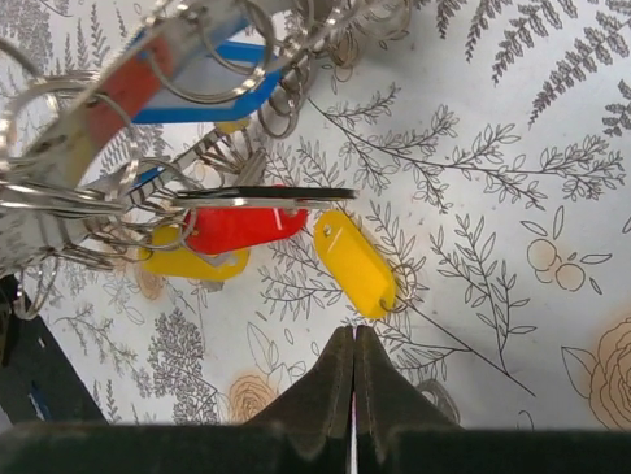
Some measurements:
the yellow key at (347, 253) sideways correction: left: 4 millimetres
tool tip to the yellow key at (347, 253) along axis: 48 millimetres
